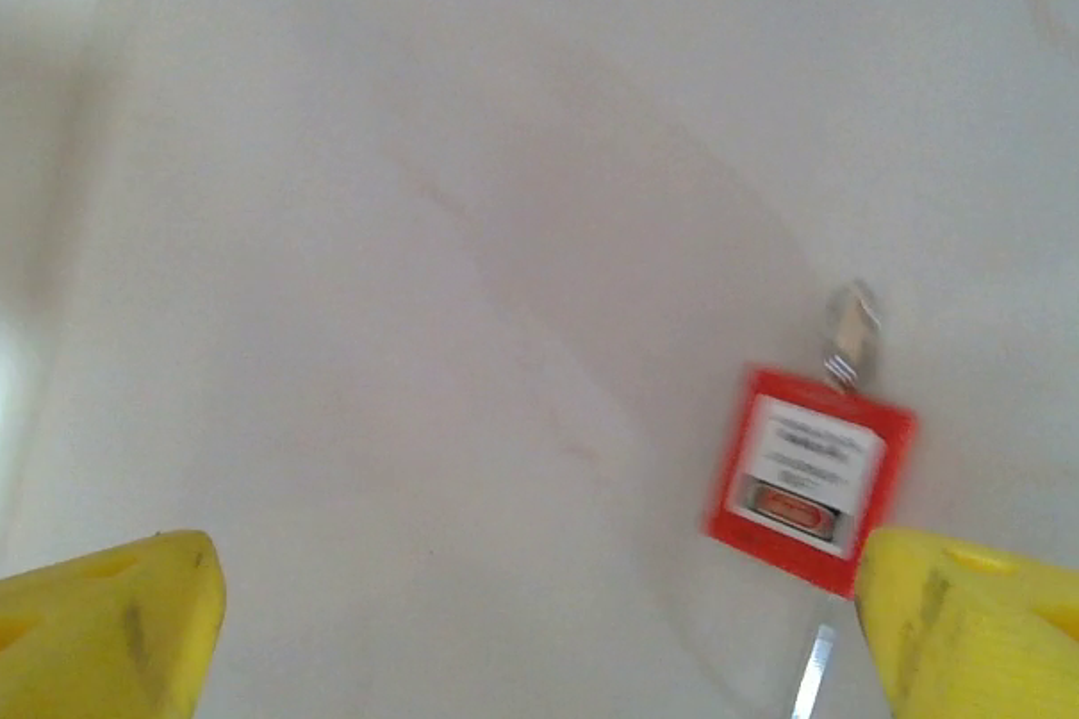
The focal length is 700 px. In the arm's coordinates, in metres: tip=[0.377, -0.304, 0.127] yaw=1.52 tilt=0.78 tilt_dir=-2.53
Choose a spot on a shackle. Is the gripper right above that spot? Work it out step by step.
Shackle: pixel (814, 680)
Spot straight below the gripper: (736, 494)
Offset right in the picture ~ 0.011 m
Offset up in the picture ~ -0.048 m
Picture right, in the arm's axes = (cos(yaw), sin(yaw)) = (cos(1.52), sin(1.52)) = (0.051, 0.999)
Picture up, in the arm's axes = (-sin(yaw), cos(yaw)) = (-0.999, 0.051)
Move = offset right * picture right + offset up * picture up = 0.011 * (0.051, 0.999) + (-0.048) * (-0.999, 0.051) = (0.049, 0.009) m
Target = tip + move = (0.377, -0.304) + (0.049, 0.009) = (0.426, -0.295) m
Length of the move = sqrt(0.049**2 + 0.009**2) = 0.050 m
Lined up (within 0.02 m)? 0.050 >= 0.02, so no
